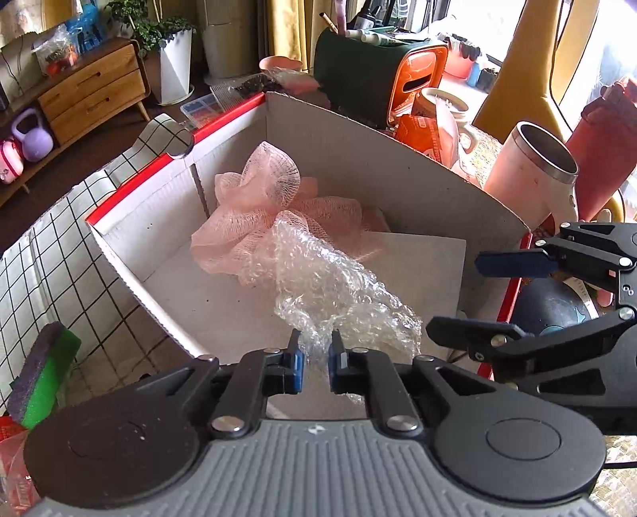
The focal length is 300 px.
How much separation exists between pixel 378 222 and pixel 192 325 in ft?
0.654

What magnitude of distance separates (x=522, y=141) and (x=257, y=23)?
1517 mm

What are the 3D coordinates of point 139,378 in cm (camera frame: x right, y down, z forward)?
(-16.0, 10.3, 22.2)

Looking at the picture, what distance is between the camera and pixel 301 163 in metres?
0.310

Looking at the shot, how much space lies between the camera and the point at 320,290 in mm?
157

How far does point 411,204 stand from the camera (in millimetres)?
262

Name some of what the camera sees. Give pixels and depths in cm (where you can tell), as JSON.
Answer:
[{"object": "checked cloth", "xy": [60, 259], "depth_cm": 28.0}, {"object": "white cardboard box", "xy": [358, 159], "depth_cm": 26.3}, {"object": "pink mesh bath pouf", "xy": [259, 203]}, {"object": "white card", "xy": [418, 263], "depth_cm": 21.8}]

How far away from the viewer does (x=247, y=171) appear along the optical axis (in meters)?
0.211

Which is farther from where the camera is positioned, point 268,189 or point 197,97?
point 197,97

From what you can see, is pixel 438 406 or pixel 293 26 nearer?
pixel 438 406

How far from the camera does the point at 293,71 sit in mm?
357

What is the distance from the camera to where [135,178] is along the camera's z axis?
7.59 inches

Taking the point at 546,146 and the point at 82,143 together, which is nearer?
the point at 546,146

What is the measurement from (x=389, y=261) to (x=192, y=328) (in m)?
0.179

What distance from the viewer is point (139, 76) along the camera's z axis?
40.31 inches

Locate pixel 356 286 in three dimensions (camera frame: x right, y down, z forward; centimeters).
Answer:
(2.3, 1.2, 16.3)

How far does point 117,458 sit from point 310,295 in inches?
4.82

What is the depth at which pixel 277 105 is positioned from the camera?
266mm
